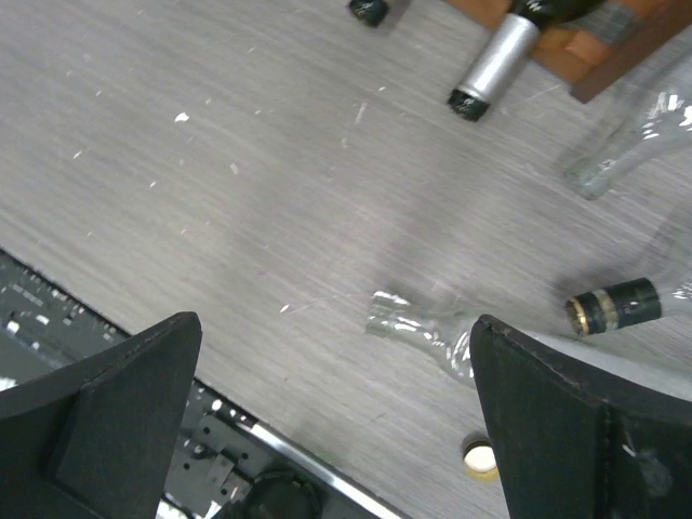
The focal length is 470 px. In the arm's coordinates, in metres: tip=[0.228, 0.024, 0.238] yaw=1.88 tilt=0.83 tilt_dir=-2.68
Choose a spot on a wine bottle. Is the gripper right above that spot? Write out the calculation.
Wine bottle: at (500, 70)
Going straight down, the gripper lands at: (381, 273)
Error right in the picture ≈ 0.082 m
Error up in the picture ≈ 0.139 m
Picture right, in the arm's axes = (cos(yaw), sin(yaw)) = (cos(1.88), sin(1.88)) = (-0.304, 0.953)
Picture up, in the arm's axes = (-sin(yaw), cos(yaw)) = (-0.953, -0.304)
Move = error right × picture right + error up × picture up = 0.082 × (-0.304, 0.953) + 0.139 × (-0.953, -0.304) = (-0.157, 0.036) m
New position = tip + move = (0.228, 0.024) + (-0.157, 0.036) = (0.071, 0.060) m
Length of the move = √((-0.157)² + 0.036²) = 0.161 m
Lined up (within 0.02 m)? 0.161 ≥ 0.02, so no
